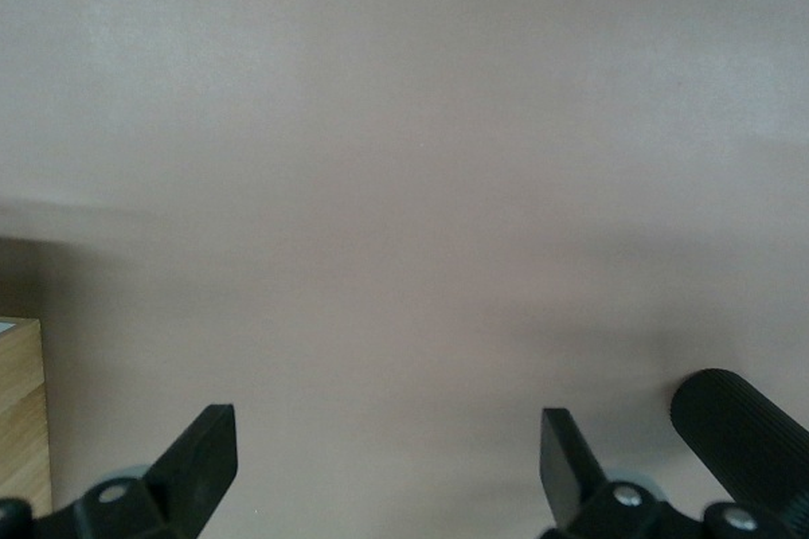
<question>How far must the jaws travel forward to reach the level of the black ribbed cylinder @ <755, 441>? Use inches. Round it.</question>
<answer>Roughly 11 in.</answer>
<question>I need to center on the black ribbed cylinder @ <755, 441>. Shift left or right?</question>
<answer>The answer is right.</answer>
